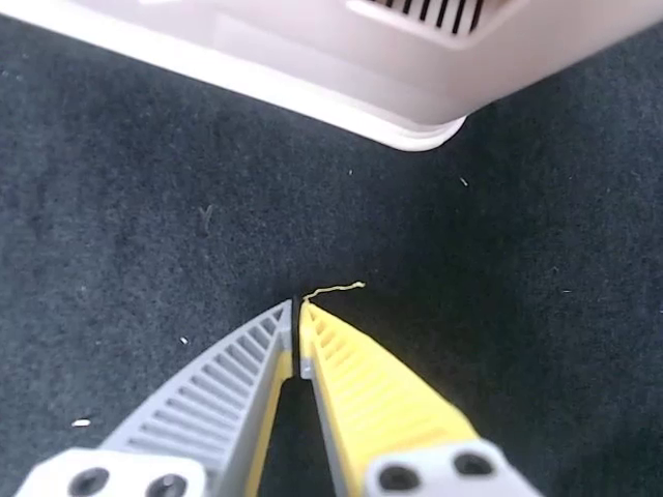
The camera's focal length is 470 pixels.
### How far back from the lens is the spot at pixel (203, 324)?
12.7 centimeters

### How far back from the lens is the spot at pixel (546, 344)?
14.9 centimeters

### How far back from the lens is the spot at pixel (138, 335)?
12.3 centimeters

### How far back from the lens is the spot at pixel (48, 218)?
11.9 centimeters

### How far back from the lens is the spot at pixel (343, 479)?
7.8 centimeters

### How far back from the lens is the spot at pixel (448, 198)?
14.1 centimeters

